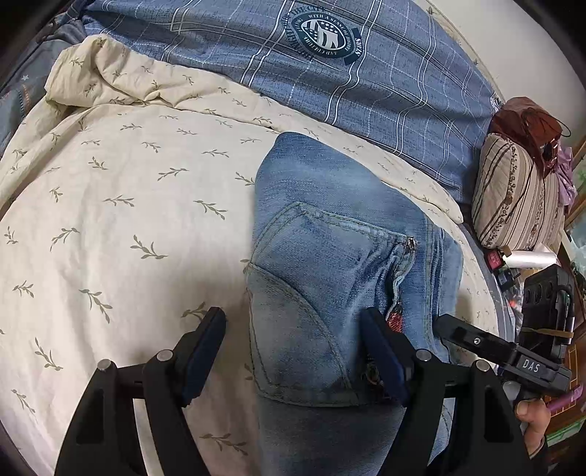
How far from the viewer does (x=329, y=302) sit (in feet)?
0.337

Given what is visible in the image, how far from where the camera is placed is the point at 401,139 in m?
0.390

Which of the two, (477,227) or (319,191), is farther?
(477,227)

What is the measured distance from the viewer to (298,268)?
107mm

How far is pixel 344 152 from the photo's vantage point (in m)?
0.307

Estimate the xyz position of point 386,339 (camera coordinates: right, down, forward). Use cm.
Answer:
(4.0, 3.7, 8.3)

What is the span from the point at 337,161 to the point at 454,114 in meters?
0.502

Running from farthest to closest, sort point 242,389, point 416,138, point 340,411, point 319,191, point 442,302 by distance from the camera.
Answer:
point 416,138 → point 442,302 → point 319,191 → point 242,389 → point 340,411

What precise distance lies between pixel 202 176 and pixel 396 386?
19.5 cm

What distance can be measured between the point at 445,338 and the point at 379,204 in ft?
0.378

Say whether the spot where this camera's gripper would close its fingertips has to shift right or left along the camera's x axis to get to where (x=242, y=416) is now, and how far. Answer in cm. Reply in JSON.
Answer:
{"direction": "left", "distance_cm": 2.7}

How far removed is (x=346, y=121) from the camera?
1.153ft

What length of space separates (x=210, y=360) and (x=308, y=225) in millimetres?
83

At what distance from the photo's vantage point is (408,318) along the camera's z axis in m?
0.126

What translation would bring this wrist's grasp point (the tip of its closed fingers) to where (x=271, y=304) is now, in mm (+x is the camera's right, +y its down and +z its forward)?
(-9, -10, -29)

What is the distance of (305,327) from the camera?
0.095m

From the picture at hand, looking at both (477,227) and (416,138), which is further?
(477,227)

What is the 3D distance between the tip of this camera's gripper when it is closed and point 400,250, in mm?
82

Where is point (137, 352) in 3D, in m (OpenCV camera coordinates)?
(-0.083, 0.054, 0.091)

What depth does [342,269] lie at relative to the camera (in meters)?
0.114

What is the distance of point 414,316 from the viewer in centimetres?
12.9

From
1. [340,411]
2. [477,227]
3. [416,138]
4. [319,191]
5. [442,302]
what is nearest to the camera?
[340,411]

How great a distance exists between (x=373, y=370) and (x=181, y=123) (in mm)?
291

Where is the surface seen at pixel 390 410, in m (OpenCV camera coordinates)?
(0.053, 0.085, 0.089)

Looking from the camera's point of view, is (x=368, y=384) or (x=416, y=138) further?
(x=416, y=138)

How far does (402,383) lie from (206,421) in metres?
0.099

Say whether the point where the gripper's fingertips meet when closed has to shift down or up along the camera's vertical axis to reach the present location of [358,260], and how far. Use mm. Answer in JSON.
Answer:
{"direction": "up", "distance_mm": 29}
